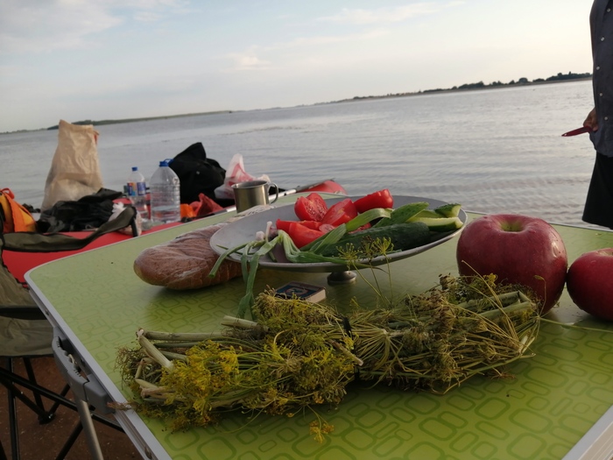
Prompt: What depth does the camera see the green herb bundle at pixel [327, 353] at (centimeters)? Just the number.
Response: 49.1

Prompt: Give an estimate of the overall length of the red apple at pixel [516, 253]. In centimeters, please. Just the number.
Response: 9.0

